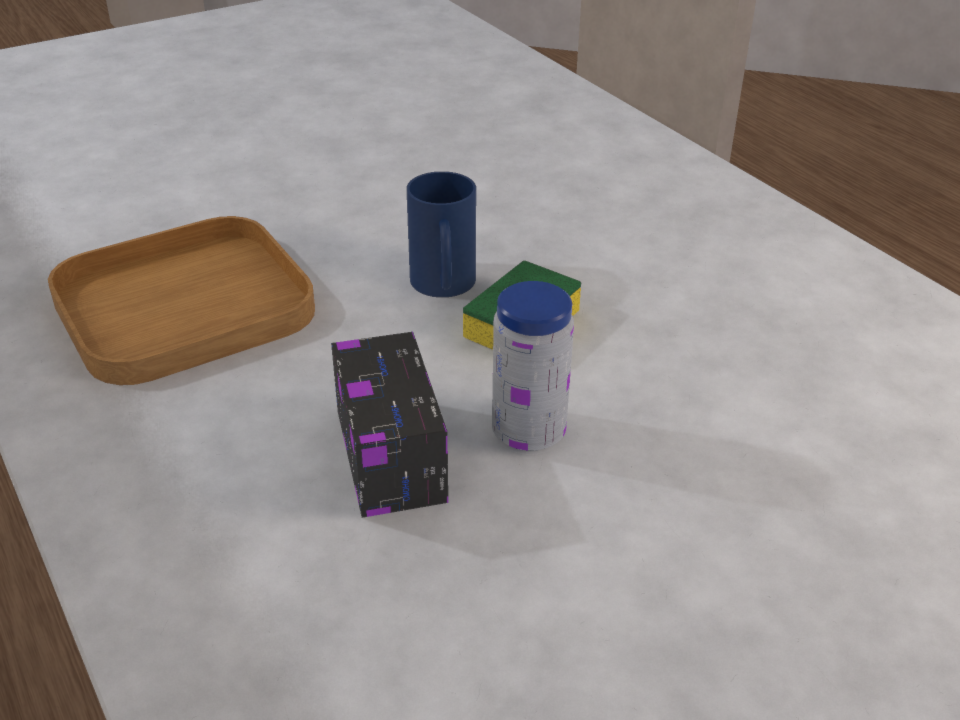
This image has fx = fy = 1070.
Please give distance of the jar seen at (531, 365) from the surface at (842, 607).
Around 29.2 cm.
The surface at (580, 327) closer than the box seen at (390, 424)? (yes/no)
No.
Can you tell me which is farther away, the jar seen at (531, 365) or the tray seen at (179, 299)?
The tray.
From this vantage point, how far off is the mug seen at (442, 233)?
Around 102.1 cm.
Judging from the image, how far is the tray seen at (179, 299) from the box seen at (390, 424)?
Around 37.0 cm.
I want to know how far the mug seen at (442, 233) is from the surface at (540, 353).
Around 23.0 cm.
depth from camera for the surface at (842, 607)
Around 78.0 cm.
